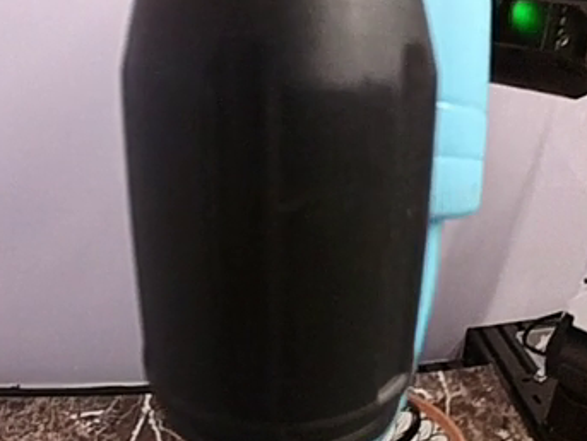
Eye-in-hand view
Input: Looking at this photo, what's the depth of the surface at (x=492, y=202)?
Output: ~68.4 cm
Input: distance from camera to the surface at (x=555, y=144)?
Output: ~66.5 cm
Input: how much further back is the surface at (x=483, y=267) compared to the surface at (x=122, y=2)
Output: ~16.8 cm
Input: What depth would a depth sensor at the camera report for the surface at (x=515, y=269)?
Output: ~72.5 cm
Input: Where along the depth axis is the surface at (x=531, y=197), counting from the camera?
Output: ~68.9 cm
